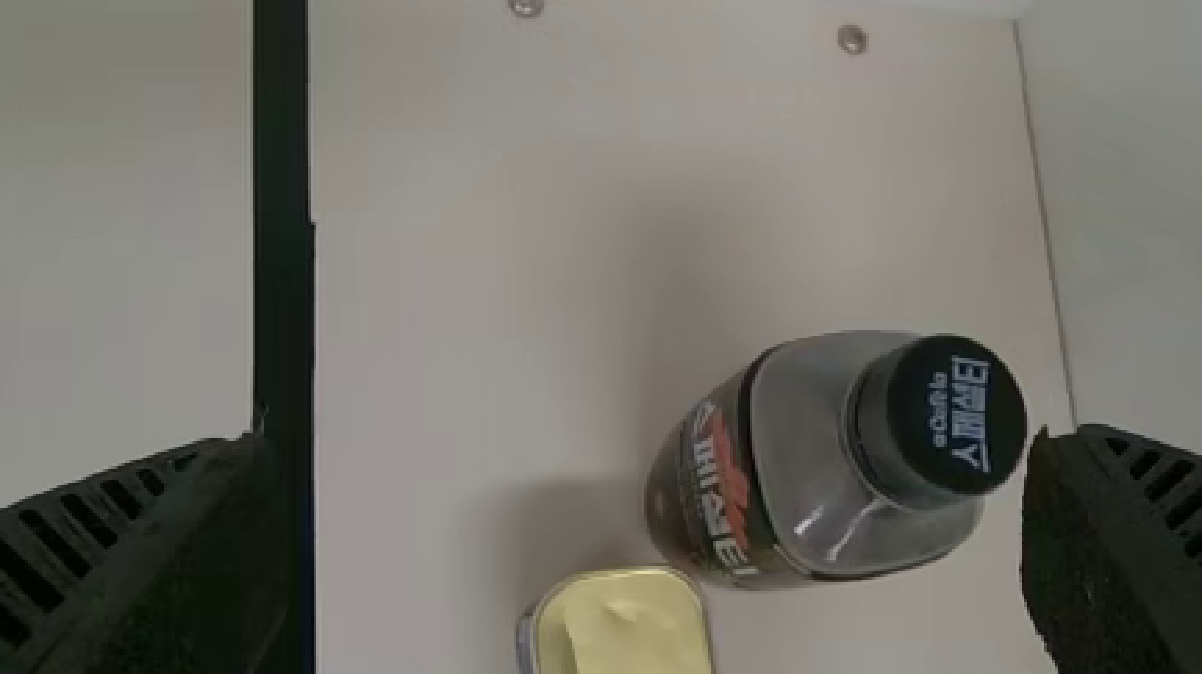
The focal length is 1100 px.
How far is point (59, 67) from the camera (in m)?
0.36
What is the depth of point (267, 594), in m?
0.11
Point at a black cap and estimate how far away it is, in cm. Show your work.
Position in the image: (936, 428)
Opposite edges: (864, 460), (1015, 384)
Size in pixels = sqrt((1015 - 864)^2 + (460 - 384)^2) = 169 px
True size ≈ 4.1 cm
Depth = focal length * true size / size in pixels = 1100 * 4.1 / 169 = 26.7 cm
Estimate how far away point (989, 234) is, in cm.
47.1
